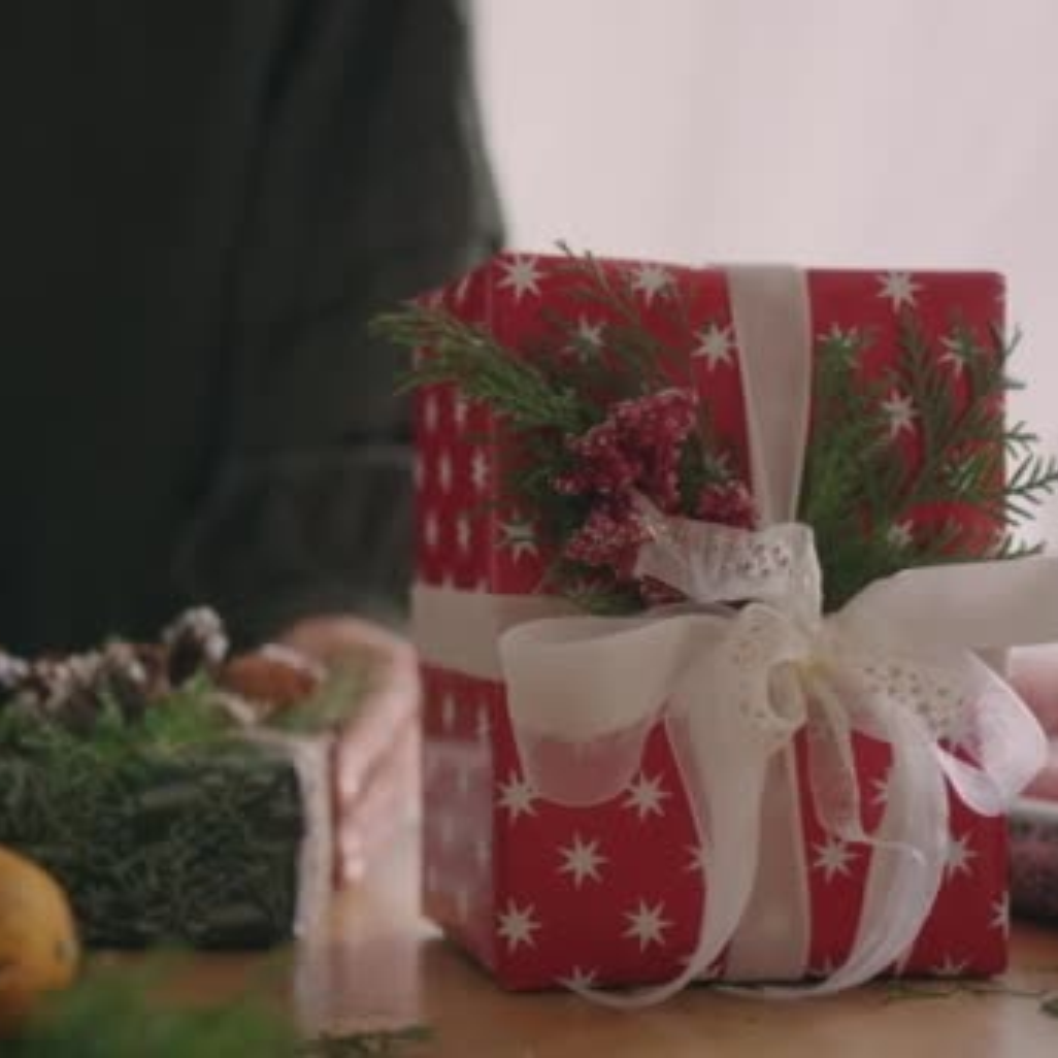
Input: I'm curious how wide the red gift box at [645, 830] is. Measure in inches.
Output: 7.8
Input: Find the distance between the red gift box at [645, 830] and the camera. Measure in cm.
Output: 90.7
